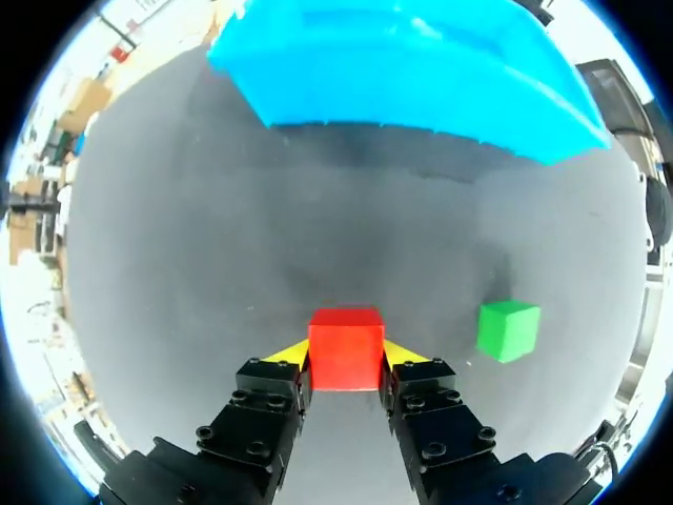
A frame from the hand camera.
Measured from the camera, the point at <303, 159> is 11.7 cm away.
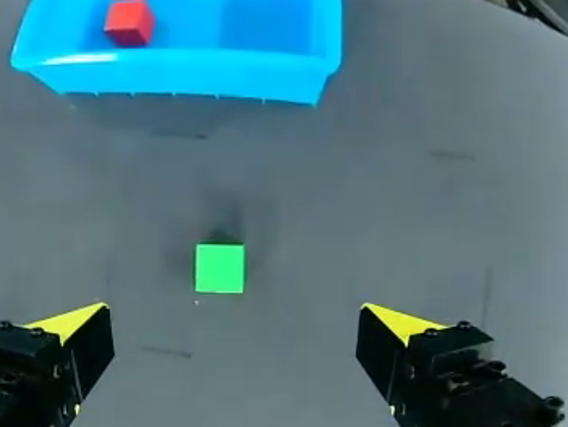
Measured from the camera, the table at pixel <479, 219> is 24.3 cm away.
